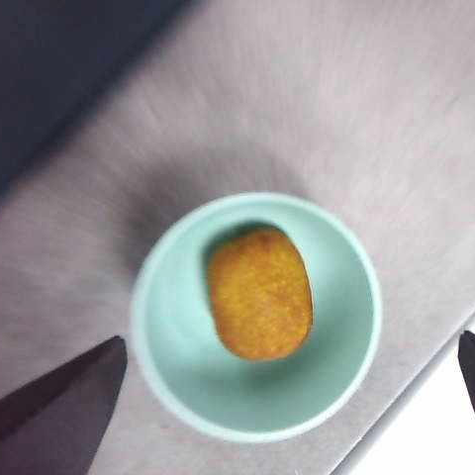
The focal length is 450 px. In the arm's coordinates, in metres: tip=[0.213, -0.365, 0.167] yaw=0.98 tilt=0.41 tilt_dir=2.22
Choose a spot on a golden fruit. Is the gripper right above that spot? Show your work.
Golden fruit: pixel (260, 294)
Spot straight below the gripper: (267, 301)
Error right in the image ≈ -0.004 m
Error up in the image ≈ 0.004 m
Image right, in the arm's axes = (cos(yaw), sin(yaw)) = (cos(0.98), sin(0.98)) = (0.557, 0.830)
Image up, in the arm's axes = (-sin(yaw), cos(yaw)) = (-0.830, 0.557)
Move = error right * image right + error up * image up = -0.004 * (0.557, 0.830) + 0.004 * (-0.830, 0.557) = (-0.006, -0.001) m
New position = tip + move = (0.213, -0.365) + (-0.006, -0.001) = (0.207, -0.366) m
Distance to move = sqrt((-0.006)^2 + (-0.001)^2) = 0.006 m
Lined up (within 0.02 m)? 0.006 < 0.02, so yes
